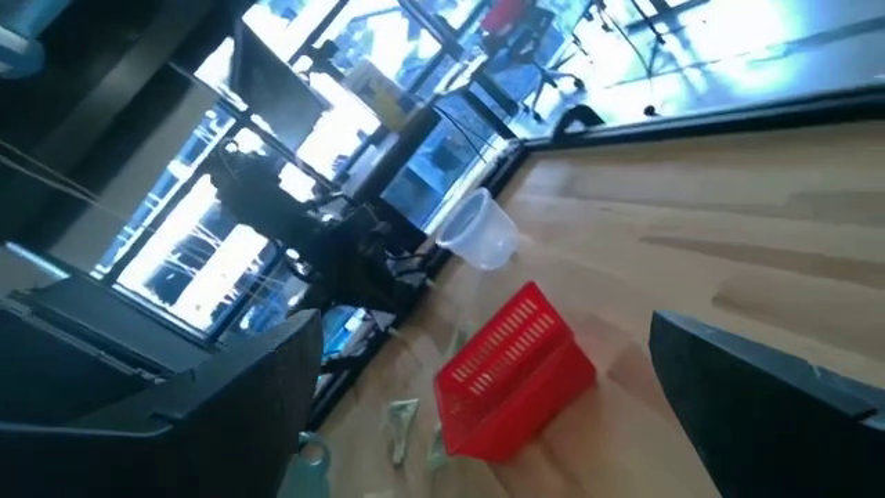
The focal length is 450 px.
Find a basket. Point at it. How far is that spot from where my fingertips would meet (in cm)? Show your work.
Where the fingertips would meet: at (492, 328), depth ≈ 10.9 cm
Basket: at (512, 360), depth ≈ 47.2 cm
Ahead = object depth - fingertip depth = 47.2 - 10.9 = 36.3 cm
Right of the fingertips ≈ 5.6 cm
Down from the fingertips ≈ 9.6 cm
Straight-line distance = √(ahead² + right² + down²) = √(36.3² + 5.6² + 9.6²) = 38.0 cm
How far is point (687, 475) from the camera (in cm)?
28.5
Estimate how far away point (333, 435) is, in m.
0.73
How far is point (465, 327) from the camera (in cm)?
62.1
